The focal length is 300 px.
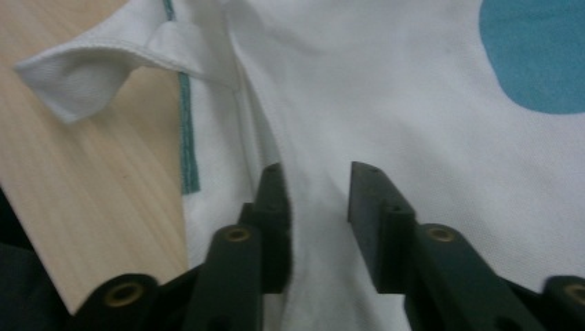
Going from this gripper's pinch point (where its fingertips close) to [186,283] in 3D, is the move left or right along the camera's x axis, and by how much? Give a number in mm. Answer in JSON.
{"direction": "left", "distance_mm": 31}

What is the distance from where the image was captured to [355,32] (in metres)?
0.177

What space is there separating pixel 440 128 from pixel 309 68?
0.080 meters

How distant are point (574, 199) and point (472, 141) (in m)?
0.049

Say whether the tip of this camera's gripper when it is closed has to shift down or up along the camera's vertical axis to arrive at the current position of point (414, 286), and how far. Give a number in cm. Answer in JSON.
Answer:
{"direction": "down", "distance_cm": 2.2}

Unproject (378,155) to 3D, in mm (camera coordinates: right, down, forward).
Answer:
(46, -5, 158)

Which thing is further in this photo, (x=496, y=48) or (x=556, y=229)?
(x=496, y=48)

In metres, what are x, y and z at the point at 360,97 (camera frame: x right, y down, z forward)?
(0.039, -0.038, 0.169)

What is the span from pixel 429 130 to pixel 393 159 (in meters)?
0.027

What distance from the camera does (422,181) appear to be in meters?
0.149

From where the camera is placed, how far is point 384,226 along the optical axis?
0.244ft

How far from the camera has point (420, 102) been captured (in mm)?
168

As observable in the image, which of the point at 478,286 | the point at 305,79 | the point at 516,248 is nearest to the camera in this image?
the point at 478,286

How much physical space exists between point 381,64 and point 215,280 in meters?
0.157

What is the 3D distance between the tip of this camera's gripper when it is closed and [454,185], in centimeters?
7.8

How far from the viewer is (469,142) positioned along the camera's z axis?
0.160m

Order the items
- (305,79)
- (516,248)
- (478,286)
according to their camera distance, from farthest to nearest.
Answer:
(305,79), (516,248), (478,286)

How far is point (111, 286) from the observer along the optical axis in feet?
0.189

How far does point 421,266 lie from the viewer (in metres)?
0.065

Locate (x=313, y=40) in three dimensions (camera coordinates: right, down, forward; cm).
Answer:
(1.3, -7.3, 17.5)

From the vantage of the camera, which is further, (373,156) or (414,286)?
(373,156)

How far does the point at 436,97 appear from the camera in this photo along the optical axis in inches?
6.67

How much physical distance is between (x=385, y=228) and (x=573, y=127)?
0.507 ft

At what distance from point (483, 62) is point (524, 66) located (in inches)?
0.86

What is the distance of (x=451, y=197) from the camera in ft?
0.470

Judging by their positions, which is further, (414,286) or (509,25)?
(509,25)

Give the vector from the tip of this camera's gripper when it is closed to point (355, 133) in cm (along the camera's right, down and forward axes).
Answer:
(2.5, -2.4, 5.0)
